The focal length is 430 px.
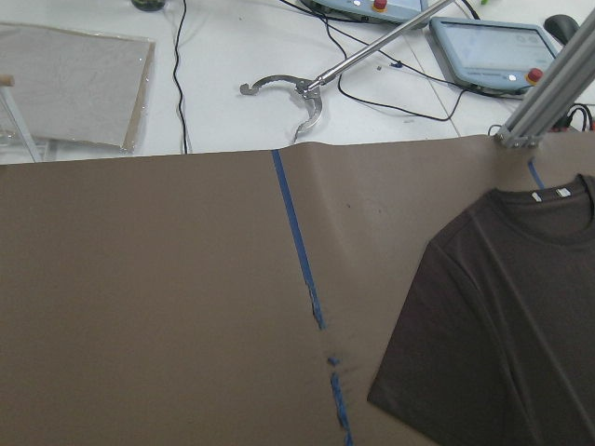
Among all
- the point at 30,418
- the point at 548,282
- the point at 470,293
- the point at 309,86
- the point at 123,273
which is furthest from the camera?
the point at 309,86

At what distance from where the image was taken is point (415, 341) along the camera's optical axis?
486mm

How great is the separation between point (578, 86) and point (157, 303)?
1.977 feet

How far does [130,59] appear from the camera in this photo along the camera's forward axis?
779mm

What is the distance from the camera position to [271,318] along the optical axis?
468 mm

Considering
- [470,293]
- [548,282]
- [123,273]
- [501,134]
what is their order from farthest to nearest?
[501,134], [548,282], [470,293], [123,273]

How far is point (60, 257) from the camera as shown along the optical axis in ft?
1.515

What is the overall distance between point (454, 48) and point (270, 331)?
0.786m

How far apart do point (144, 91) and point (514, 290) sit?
0.653 metres

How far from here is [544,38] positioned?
103.1cm

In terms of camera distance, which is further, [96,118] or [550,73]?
[96,118]

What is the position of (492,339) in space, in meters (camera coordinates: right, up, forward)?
(0.226, -0.135, 0.502)

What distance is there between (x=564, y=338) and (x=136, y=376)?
491mm

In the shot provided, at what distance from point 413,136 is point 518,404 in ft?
1.657

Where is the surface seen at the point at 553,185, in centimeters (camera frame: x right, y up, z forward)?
(39.2, 5.7, 66.1)

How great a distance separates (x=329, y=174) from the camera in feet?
1.936

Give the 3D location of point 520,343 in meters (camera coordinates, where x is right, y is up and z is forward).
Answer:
(0.264, -0.142, 0.509)

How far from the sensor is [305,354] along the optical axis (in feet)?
1.493

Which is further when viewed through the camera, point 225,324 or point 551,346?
point 551,346

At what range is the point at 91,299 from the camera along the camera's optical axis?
1.459 feet

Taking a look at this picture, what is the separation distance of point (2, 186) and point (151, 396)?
0.979 feet

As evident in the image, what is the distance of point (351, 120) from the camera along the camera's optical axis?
0.810m

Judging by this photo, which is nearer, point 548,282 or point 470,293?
point 470,293
